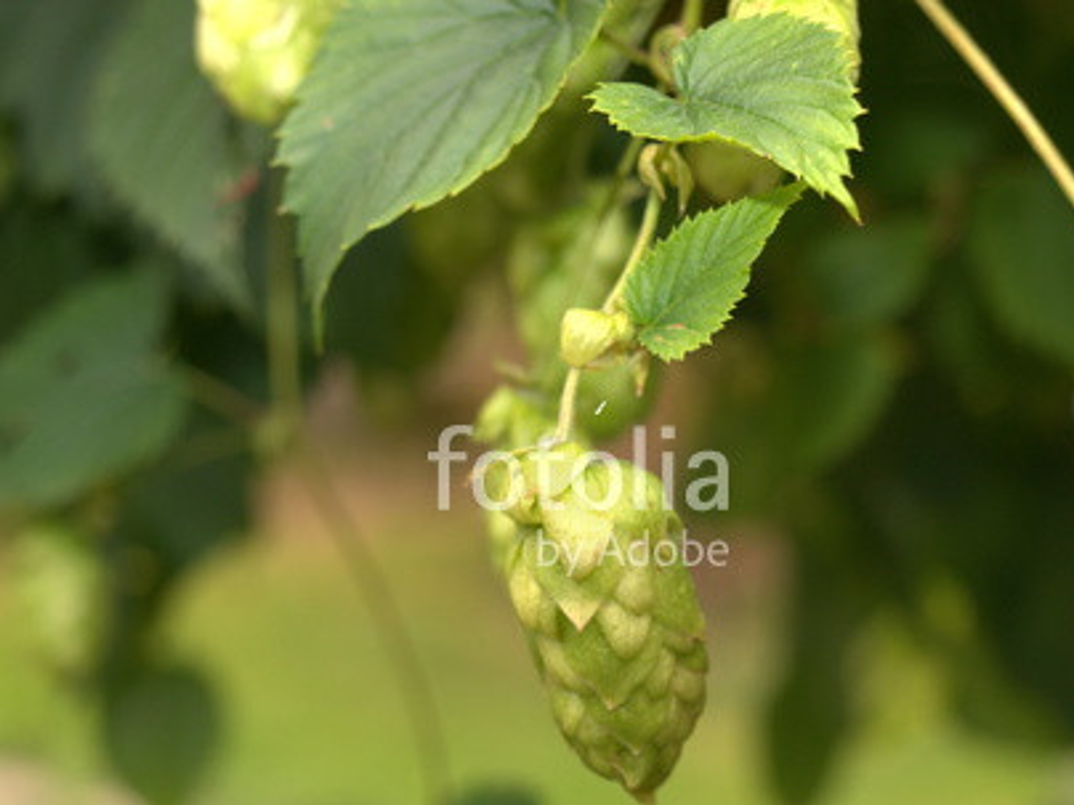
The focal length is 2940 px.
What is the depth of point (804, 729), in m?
0.765
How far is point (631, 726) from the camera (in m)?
0.382
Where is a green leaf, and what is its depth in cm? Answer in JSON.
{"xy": [756, 96], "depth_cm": 38.1}
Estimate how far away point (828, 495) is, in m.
0.720
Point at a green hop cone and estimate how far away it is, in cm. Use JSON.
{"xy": [604, 609], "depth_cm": 37.9}
